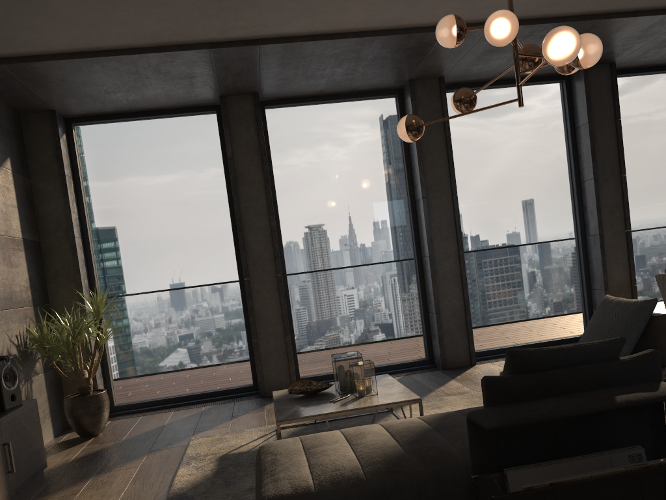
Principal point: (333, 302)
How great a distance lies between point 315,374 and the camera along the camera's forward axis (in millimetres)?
6156

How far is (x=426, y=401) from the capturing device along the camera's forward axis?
15.6ft

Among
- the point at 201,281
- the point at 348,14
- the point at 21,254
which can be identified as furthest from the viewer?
the point at 201,281

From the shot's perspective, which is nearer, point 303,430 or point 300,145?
point 303,430

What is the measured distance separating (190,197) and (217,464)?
122 inches

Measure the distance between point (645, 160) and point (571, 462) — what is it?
5569 mm

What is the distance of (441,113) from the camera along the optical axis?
19.5 feet

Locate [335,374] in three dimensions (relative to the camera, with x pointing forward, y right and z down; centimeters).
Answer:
(413, 2, 51)

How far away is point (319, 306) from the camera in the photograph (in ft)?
20.1

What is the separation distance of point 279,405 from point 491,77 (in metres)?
4.32

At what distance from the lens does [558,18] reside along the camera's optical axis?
15.8 feet

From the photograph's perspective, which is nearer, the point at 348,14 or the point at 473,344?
the point at 348,14

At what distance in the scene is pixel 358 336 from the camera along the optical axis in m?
6.20

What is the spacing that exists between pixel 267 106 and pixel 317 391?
330cm

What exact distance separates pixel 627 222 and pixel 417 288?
239cm

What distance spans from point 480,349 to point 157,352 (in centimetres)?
349

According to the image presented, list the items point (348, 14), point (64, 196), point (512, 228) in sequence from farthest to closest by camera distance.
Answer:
point (512, 228) > point (64, 196) > point (348, 14)

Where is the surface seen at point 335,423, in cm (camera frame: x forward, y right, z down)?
(442, 2, 93)

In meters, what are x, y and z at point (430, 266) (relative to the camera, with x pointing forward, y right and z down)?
(5.96, 1.02, -0.37)

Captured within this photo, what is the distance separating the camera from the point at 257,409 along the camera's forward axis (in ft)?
17.4

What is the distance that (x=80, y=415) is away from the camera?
4915 mm

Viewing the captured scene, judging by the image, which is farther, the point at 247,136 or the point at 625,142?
the point at 625,142

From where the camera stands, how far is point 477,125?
627 cm
